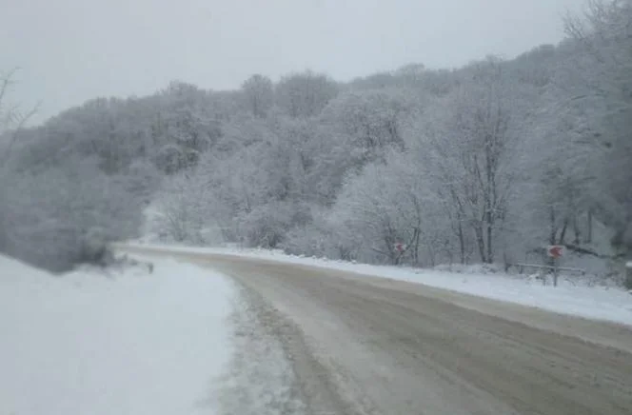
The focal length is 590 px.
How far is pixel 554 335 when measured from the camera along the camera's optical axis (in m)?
9.30

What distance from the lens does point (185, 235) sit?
1157 inches

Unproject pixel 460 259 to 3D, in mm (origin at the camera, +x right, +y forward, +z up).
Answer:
(7164, 29477, -2576)

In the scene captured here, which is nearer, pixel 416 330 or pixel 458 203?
pixel 416 330

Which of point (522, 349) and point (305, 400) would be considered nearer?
point (305, 400)

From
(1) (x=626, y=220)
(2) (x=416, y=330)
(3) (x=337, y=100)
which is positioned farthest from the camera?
(3) (x=337, y=100)

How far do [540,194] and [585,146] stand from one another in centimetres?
453

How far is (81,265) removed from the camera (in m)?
7.95

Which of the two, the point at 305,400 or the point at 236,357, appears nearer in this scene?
the point at 305,400

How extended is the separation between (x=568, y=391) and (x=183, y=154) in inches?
711

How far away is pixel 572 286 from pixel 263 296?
346 inches

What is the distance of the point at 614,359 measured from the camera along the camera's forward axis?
7.72 m

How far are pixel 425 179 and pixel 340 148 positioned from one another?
23.8 metres

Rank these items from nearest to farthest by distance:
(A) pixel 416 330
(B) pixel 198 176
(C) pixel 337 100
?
(A) pixel 416 330
(B) pixel 198 176
(C) pixel 337 100

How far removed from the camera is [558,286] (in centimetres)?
1664

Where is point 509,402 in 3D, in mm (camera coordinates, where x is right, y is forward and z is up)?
(1942, 5939, -1952)

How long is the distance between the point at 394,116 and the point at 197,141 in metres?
22.4

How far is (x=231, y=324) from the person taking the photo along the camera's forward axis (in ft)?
36.2

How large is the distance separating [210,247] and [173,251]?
1032 inches

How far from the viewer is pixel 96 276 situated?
8043mm

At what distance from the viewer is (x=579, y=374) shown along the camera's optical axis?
274 inches

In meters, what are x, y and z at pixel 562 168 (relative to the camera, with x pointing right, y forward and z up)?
(11.44, 27.49, 1.79)

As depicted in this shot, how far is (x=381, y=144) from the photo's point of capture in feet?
172
